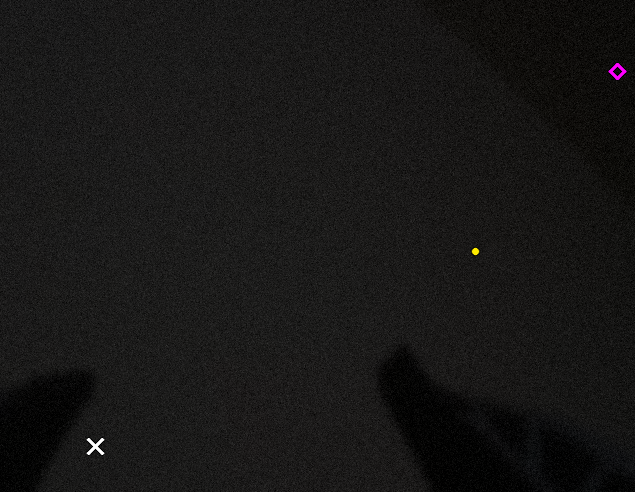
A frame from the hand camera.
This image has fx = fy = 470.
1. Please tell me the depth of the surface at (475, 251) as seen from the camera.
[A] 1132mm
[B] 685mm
B
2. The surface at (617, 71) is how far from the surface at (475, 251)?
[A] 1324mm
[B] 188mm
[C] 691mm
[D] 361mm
A
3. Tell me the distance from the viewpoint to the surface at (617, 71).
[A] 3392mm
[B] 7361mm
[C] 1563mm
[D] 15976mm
C
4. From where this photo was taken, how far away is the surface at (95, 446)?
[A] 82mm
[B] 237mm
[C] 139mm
B
